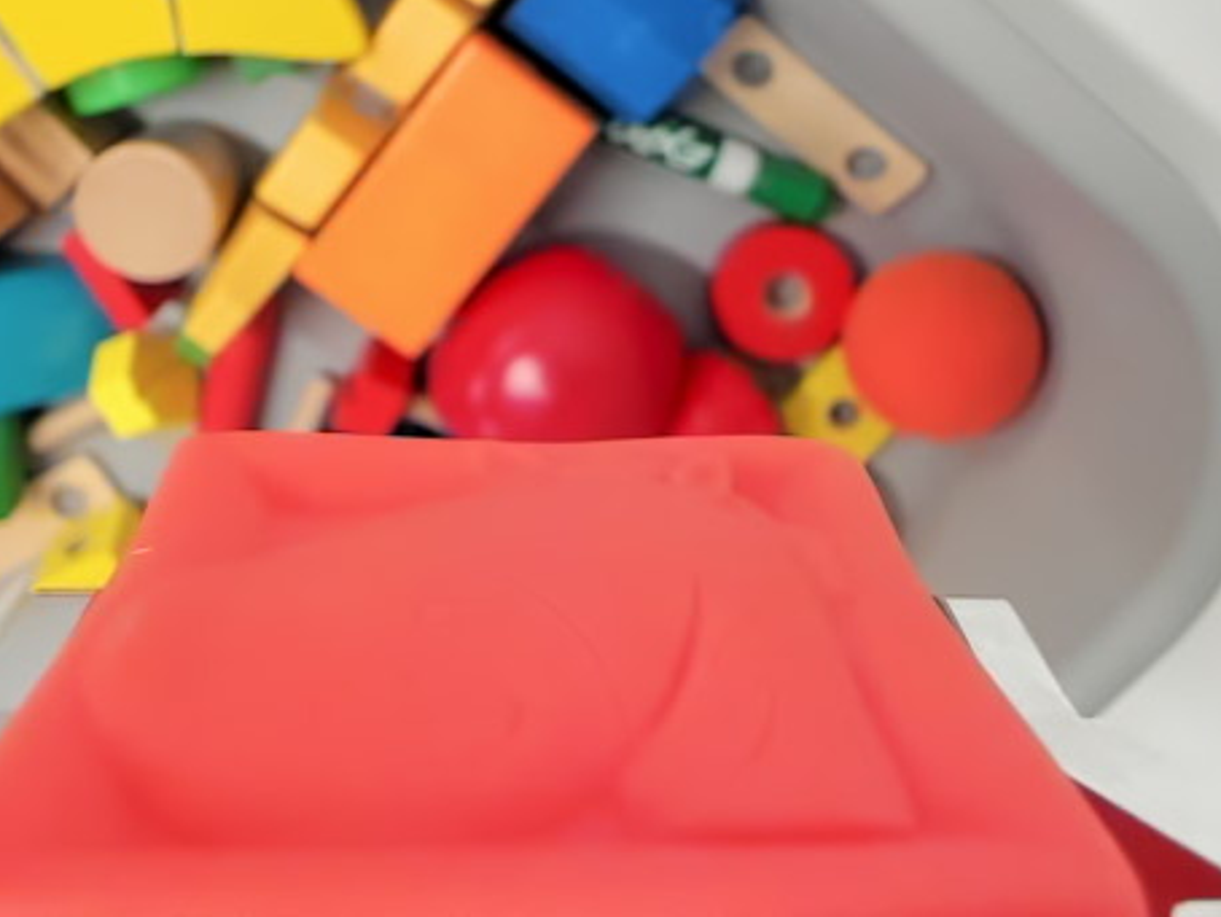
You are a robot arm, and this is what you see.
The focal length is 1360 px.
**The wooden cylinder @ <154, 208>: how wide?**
Roughly 4.6 cm.

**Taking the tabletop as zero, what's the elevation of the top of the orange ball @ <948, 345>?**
Its top is 6.1 cm up.

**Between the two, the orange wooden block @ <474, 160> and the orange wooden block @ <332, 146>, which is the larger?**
Larger one: the orange wooden block @ <474, 160>.

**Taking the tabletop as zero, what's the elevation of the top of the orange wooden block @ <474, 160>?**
It reaches 5.6 cm.

